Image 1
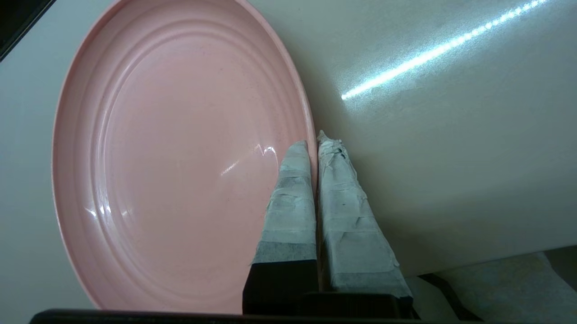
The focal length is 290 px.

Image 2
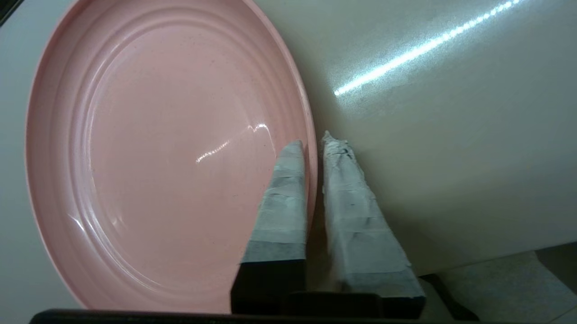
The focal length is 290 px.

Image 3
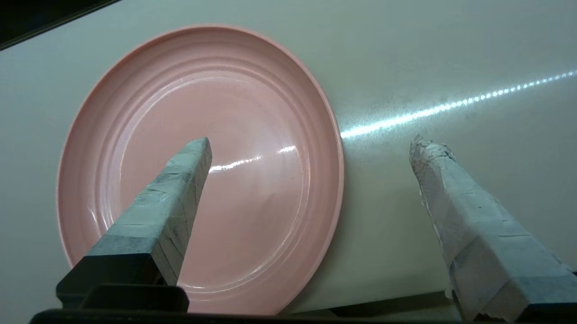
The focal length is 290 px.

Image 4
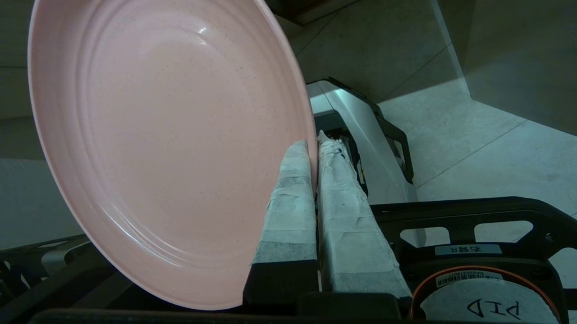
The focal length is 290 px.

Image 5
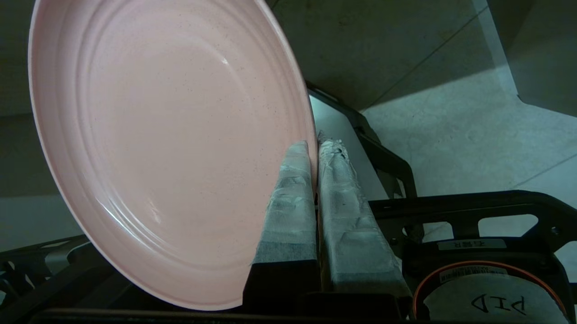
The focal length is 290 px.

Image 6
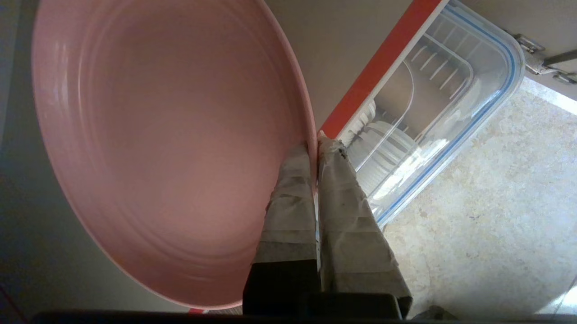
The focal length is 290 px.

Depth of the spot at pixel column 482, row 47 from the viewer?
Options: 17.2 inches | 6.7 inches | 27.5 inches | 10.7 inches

10.7 inches

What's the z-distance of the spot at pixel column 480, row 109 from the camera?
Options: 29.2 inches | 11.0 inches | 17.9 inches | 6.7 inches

11.0 inches

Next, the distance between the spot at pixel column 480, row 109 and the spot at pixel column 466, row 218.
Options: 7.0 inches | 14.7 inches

14.7 inches

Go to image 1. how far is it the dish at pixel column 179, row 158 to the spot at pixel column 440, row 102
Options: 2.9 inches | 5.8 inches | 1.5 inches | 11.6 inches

5.8 inches

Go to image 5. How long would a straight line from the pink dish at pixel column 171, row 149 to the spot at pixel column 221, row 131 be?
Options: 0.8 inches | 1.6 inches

1.6 inches

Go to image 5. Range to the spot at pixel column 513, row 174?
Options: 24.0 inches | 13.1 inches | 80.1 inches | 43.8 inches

24.0 inches

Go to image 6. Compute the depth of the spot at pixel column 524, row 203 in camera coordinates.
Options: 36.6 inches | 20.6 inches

20.6 inches

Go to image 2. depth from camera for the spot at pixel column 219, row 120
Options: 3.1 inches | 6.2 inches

6.2 inches

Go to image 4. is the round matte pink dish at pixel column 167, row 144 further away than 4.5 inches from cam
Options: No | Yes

Yes

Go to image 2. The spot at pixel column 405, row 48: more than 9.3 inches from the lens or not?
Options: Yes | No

No

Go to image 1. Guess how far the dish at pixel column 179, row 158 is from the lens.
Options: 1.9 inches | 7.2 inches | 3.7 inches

7.2 inches

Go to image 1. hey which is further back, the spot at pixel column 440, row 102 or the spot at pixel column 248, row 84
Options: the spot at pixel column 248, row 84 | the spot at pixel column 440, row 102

the spot at pixel column 248, row 84

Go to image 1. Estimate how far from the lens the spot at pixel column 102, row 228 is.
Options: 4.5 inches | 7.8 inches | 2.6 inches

7.8 inches

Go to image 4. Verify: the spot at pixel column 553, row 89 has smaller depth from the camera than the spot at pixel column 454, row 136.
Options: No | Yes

Yes

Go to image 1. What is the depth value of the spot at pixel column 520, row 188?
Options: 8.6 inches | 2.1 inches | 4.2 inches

4.2 inches

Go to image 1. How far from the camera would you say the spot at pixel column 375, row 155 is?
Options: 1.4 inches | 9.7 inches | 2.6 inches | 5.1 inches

5.1 inches

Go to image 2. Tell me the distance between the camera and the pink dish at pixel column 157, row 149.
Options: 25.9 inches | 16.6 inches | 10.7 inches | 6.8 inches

6.8 inches

